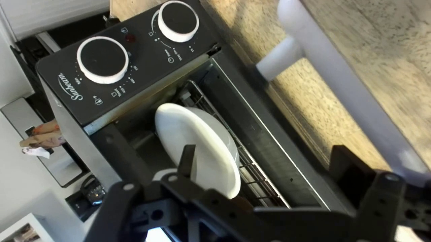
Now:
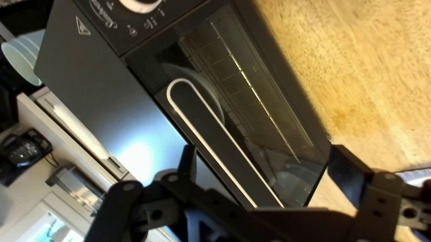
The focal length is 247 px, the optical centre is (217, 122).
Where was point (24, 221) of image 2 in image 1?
out of view
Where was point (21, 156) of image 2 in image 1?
[96, 195]
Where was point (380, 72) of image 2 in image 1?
[407, 126]
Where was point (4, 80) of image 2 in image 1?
hidden
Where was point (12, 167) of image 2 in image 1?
[88, 205]
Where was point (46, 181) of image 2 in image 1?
hidden
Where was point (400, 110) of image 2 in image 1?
out of view
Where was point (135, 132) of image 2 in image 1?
hidden
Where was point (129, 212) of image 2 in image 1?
on the gripper
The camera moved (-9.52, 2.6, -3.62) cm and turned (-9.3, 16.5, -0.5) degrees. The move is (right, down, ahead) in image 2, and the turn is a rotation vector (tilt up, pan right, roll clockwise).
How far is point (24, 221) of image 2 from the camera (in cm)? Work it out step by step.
Match in image 1: out of view, so can't triangulate
Depth by eye ≈ 136.3 cm
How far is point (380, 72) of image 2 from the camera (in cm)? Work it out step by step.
Match in image 1: (407, 126)
Lens distortion: small
Without the rotation = (407, 126) rotated by (9.3, -16.5, 0.5) degrees = (313, 89)
Parallax in x = 313 - 380 = -67 px
Pixels from centre = 313 - 217 = 96 px
Depth = (focal length · move right - pixels from centre · move ahead) / parallax = (247 · (-9.52) - 96 · (-3.62)) / (-67) = (-2351.44 - (-347.52)) / (-67) = -2003.92 / (-67) = 29.9 cm
